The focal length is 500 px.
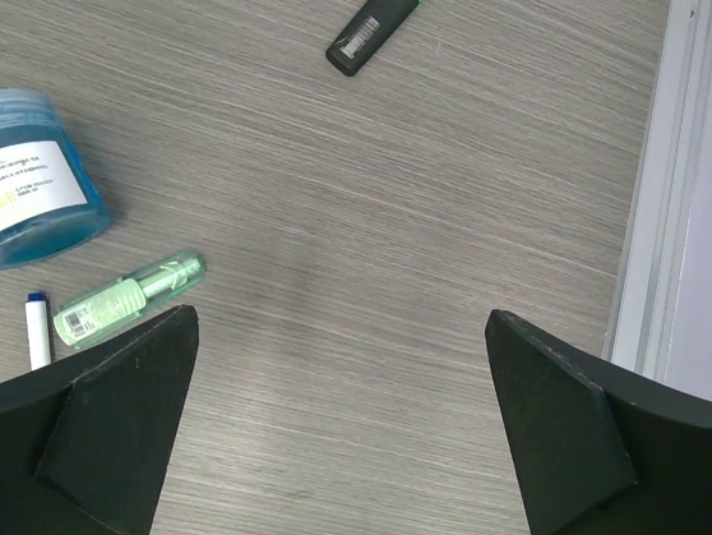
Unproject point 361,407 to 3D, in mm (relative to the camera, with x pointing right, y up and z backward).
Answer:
(4, -89, -320)

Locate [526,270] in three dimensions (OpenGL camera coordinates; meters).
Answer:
(0.121, -0.002, -0.355)

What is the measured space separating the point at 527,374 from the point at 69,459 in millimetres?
94

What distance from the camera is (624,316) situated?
0.380 m

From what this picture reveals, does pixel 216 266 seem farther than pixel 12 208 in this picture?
Yes

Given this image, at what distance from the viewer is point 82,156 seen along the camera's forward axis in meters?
0.293

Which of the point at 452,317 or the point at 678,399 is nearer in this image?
the point at 678,399

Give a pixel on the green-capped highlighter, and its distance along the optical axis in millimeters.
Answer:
[384, 17], 330 millimeters

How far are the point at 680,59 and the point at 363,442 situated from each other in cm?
40.8

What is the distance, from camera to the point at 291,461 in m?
0.307

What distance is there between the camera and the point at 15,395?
7.9cm

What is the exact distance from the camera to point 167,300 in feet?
0.976

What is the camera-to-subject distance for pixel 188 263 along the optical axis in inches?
11.54

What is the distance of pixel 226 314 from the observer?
1.002ft

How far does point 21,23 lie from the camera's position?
29.1 cm

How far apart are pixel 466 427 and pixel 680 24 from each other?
0.383 m

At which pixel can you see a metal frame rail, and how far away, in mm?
[653, 207], 396 mm

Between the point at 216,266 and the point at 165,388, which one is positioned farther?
the point at 216,266

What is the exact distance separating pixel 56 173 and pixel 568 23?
1.212 ft
